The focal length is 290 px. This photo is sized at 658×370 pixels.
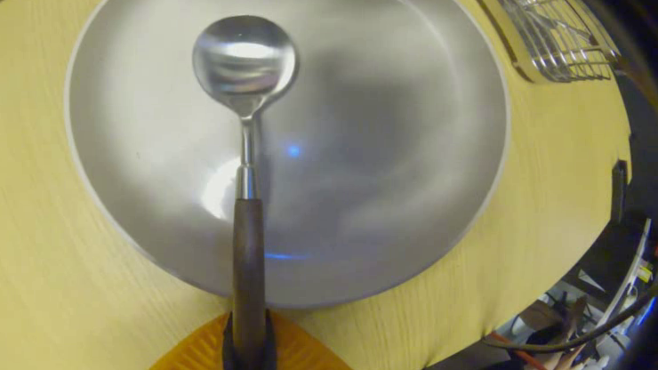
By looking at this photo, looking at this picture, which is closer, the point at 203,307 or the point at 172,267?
the point at 172,267

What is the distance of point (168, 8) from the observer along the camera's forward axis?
106mm

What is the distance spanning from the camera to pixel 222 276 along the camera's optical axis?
113mm

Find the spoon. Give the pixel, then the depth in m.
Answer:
(246, 144), 0.118 m

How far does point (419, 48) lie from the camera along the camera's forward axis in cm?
14.3

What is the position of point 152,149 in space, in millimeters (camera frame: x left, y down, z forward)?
(82, -21, 119)

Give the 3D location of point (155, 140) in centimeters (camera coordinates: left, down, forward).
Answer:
(8.1, -2.7, 12.0)

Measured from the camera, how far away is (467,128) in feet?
0.467

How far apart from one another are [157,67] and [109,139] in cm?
4.8

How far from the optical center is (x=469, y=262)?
0.169m

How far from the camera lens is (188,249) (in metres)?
0.114

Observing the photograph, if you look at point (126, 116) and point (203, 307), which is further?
point (203, 307)

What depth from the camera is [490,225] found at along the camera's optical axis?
16.9 cm

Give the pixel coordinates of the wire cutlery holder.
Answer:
(547,24)

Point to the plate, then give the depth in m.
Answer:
(391, 37), 0.140 m

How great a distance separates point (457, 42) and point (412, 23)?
0.028 meters

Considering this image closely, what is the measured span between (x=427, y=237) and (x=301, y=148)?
76mm

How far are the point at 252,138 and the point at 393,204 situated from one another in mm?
75

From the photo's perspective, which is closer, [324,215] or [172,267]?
[172,267]

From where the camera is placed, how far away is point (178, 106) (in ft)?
0.401
